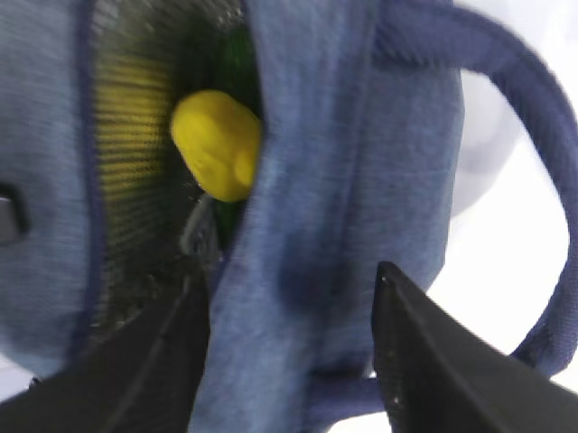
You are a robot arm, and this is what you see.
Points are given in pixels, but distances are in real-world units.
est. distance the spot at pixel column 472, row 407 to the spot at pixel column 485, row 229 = 21.9 cm.
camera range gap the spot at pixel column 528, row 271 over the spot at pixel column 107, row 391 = 18.2 cm.
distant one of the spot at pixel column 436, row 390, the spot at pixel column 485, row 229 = The spot at pixel column 485, row 229.
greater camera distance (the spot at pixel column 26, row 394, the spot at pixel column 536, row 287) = The spot at pixel column 536, row 287.
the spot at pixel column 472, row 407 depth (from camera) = 6.1 cm.
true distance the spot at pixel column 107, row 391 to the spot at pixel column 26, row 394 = 1.2 cm.
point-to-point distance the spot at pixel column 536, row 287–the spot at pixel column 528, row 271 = 0.9 cm.
